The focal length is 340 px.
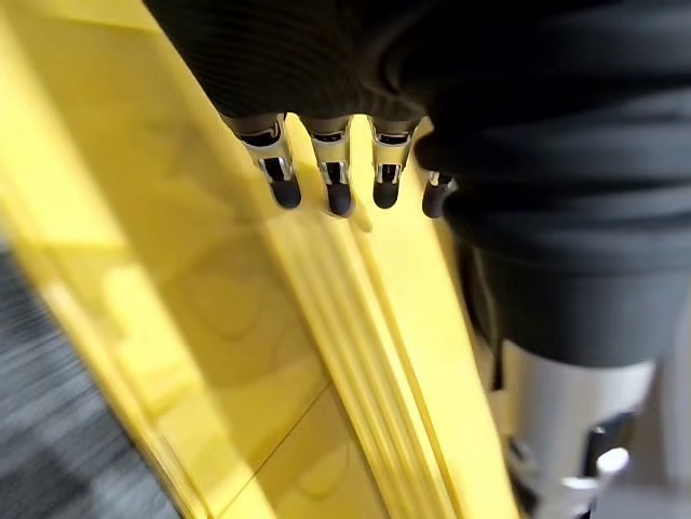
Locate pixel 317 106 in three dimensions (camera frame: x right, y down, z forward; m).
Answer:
(-0.009, -0.045, 0.089)

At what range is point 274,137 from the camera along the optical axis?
132 millimetres

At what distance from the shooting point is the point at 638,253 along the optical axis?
5.1 centimetres

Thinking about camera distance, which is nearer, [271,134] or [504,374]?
[504,374]

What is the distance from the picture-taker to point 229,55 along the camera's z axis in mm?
75

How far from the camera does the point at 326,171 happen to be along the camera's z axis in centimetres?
17.3

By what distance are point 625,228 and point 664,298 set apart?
0.014 metres

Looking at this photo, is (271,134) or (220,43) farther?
(271,134)

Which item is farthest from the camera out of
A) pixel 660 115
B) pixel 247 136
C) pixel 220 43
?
pixel 247 136

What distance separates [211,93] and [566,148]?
87 mm

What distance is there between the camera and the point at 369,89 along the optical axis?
2.80 inches

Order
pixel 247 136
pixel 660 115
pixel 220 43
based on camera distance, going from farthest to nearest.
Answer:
pixel 247 136, pixel 220 43, pixel 660 115

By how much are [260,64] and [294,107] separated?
0.052 ft

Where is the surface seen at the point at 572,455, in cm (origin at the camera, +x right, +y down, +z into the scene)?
(4.5, 3.6, 6.9)

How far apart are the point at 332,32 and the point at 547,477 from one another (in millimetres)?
100

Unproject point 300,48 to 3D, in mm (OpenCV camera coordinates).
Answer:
(-11, -47, 69)

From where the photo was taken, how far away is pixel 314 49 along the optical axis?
2.69 inches

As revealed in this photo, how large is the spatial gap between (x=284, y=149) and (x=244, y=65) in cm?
6.5

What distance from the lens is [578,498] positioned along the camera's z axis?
74mm

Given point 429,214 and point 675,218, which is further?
point 429,214

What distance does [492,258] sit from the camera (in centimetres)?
6.3

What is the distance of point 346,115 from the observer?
0.308 ft
